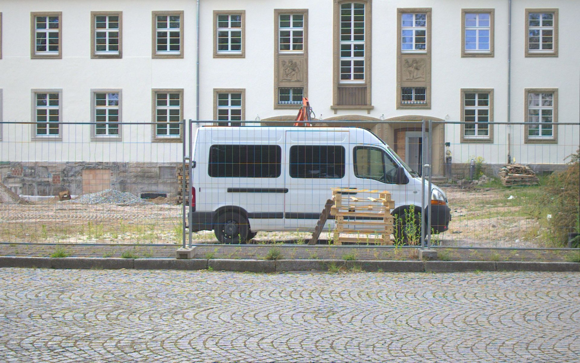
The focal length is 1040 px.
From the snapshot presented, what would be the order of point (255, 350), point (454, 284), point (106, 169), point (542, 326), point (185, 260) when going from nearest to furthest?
1. point (255, 350)
2. point (542, 326)
3. point (454, 284)
4. point (185, 260)
5. point (106, 169)

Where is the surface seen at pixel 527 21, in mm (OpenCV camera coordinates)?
(11159, -7216, 48247)

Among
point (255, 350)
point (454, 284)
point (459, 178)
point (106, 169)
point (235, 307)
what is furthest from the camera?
point (106, 169)

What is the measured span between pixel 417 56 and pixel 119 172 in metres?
15.3

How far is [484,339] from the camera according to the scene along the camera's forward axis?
8.80 m

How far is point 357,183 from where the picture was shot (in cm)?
2058

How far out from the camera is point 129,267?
1497 cm

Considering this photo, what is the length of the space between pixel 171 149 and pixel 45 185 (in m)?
6.45

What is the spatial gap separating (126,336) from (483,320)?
3.40m

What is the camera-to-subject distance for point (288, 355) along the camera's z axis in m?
7.87

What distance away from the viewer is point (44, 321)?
31.0 ft

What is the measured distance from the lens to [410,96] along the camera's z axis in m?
48.9

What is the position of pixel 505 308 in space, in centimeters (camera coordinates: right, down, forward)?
(221, 132, 1054)

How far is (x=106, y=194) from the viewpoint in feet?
136

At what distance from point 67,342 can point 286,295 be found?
3247 millimetres

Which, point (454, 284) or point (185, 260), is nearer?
point (454, 284)

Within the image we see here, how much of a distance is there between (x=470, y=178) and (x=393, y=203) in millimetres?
31865

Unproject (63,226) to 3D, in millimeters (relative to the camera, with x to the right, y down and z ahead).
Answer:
(-5969, 1285, 27556)

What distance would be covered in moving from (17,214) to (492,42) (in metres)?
25.4

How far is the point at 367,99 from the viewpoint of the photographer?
4913 centimetres

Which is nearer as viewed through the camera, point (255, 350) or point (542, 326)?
point (255, 350)

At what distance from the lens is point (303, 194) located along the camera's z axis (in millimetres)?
20694

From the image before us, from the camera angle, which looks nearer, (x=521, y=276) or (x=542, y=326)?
(x=542, y=326)
